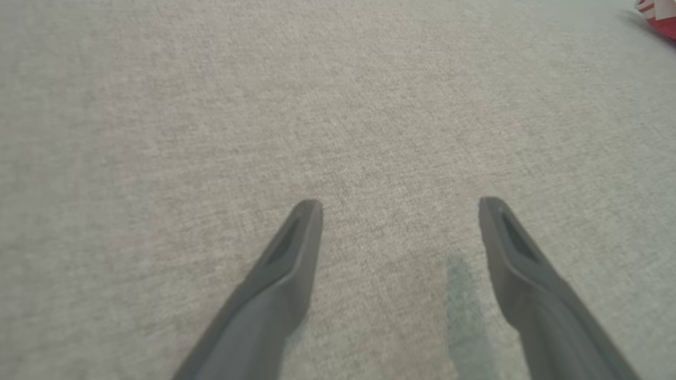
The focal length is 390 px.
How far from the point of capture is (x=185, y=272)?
104 mm

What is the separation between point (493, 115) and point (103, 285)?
144 millimetres

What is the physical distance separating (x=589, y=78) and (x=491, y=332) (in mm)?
173

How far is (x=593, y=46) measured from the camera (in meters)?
0.235

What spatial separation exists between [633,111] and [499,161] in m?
0.113

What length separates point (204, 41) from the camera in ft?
0.527

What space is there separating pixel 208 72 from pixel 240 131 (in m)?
0.033

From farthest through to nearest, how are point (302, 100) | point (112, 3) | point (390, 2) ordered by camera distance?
point (390, 2), point (112, 3), point (302, 100)

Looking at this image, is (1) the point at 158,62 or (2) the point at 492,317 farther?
(1) the point at 158,62

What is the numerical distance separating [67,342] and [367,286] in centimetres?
6.6

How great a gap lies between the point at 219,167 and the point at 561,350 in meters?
0.100

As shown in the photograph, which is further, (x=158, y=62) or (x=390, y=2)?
(x=390, y=2)

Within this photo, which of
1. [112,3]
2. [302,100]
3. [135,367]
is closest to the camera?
[135,367]

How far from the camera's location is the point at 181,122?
13.2 centimetres

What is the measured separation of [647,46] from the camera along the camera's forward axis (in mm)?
264

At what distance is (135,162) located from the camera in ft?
0.396

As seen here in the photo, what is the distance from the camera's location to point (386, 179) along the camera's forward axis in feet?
0.427

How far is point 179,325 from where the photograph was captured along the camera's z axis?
9.7 centimetres

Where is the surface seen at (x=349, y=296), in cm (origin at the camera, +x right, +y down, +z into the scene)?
(0.3, 2.8, 10.6)

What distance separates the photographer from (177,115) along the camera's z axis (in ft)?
0.441

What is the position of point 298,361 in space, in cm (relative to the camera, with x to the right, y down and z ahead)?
(-0.9, 3.9, 9.6)

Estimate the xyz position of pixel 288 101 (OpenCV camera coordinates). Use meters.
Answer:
(-0.018, -0.032, 0.146)

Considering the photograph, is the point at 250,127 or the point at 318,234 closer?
the point at 318,234
